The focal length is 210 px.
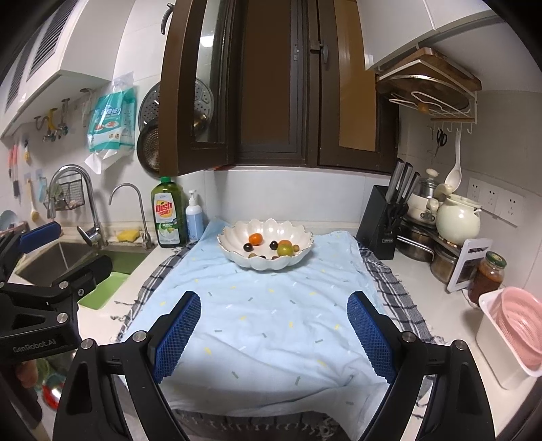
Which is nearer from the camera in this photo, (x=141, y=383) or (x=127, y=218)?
(x=141, y=383)

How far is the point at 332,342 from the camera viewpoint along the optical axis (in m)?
0.334

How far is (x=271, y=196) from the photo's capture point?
0.729 m

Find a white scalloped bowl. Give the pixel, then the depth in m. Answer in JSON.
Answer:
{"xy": [295, 234], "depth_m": 0.685}

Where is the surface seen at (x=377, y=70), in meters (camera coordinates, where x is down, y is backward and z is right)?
(-0.573, -0.498, 0.363)

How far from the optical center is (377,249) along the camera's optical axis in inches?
24.28

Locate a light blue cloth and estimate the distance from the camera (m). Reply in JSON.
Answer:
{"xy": [271, 306], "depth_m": 0.431}

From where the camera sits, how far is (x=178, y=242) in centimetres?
66.6

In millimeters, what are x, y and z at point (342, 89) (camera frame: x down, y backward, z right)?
(-558, -636, 264)

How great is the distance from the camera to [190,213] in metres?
0.665

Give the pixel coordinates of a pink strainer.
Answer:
[518,325]

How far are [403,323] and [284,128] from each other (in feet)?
2.563

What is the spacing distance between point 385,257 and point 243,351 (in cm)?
53.6

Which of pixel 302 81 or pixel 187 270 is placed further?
pixel 302 81

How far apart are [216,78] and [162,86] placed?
26.1 centimetres

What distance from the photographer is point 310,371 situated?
0.273m

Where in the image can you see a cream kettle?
(457,216)

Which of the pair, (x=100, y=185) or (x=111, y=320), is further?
(x=100, y=185)

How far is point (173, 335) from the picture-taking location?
7.8cm

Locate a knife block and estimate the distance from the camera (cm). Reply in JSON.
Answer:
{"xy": [383, 219], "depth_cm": 57.6}

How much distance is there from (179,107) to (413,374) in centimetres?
51.6

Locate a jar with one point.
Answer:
(488,275)

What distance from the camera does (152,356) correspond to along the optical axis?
0.062 meters
